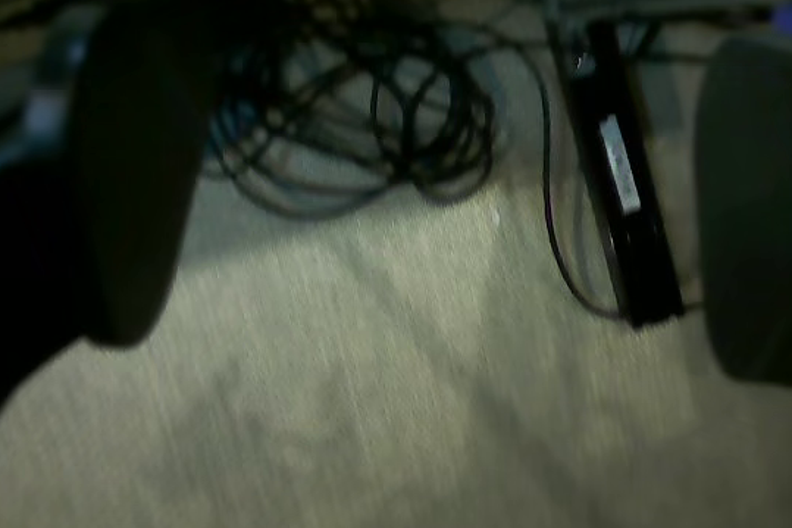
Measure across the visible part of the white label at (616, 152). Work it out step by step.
Actual size ~ 11.2 cm
Endpoints: (607, 117), (632, 213)
Apparent size = sqrt((632 - 607)**2 + (213 - 117)**2) = 99 px
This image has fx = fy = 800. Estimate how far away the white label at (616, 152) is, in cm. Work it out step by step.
Distance = focal length * actual size / apparent size = 800 * 11.2 / 99 = 90.5 cm
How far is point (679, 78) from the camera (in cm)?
95.4
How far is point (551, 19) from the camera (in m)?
0.897
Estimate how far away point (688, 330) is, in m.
1.014
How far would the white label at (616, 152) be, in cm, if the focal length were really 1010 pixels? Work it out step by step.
Distance = focal length * actual size / apparent size = 1010 * 11.2 / 99 = 114.3 cm
